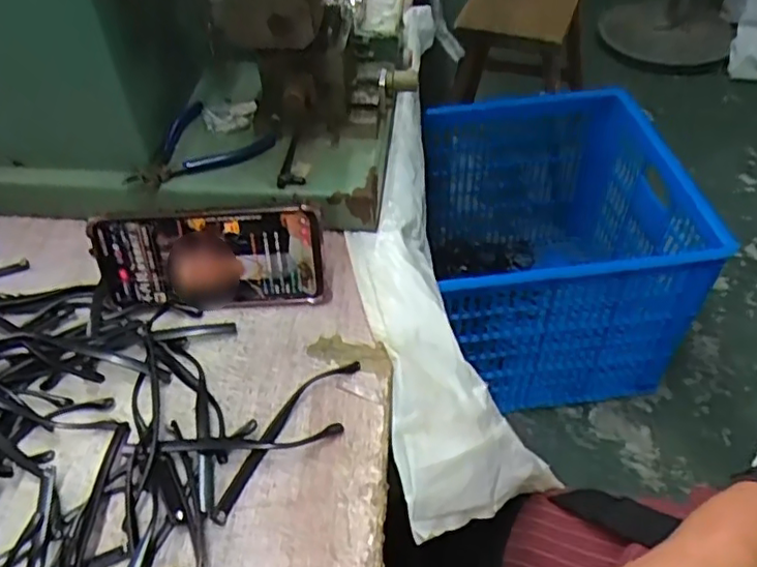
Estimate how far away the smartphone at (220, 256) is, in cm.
47.2
